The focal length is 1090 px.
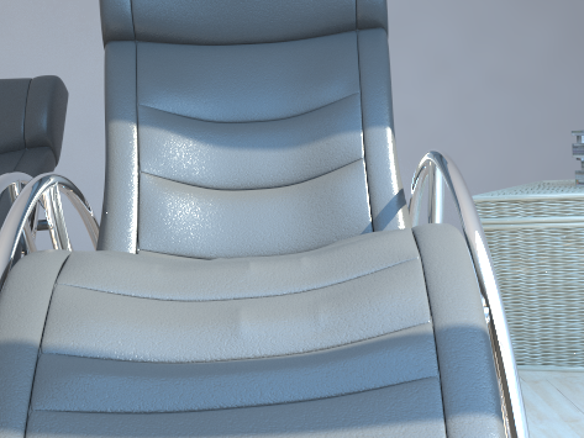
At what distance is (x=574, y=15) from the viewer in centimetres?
520

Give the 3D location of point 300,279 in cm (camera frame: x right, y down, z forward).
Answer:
(1, 9, 166)

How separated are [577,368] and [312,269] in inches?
63.2

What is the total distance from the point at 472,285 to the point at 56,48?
13.1 feet

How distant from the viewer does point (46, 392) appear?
1.39 meters

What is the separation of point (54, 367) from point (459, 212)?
28.9 inches

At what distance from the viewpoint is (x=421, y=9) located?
520 centimetres

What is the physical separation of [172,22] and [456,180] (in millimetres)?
1148

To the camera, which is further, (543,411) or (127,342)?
(543,411)

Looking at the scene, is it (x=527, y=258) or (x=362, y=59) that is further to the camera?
(x=527, y=258)

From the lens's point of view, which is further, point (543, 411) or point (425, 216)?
point (425, 216)

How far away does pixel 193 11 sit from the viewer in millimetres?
2814

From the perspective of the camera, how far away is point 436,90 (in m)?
5.22

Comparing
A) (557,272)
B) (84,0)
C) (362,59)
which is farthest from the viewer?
(84,0)

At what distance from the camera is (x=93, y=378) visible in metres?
1.41

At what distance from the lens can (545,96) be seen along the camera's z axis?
5227 mm

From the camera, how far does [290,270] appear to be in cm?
169

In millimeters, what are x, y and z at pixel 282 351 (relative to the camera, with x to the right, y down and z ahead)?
(-12, 178, 1488)

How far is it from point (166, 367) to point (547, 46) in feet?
13.6

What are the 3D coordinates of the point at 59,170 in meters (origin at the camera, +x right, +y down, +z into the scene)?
(-1.07, -0.22, 5.24)

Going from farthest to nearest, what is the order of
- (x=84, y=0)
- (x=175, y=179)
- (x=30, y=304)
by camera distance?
(x=84, y=0) > (x=175, y=179) > (x=30, y=304)

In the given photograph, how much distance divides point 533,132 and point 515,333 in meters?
2.30

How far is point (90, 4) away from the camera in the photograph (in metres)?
5.19
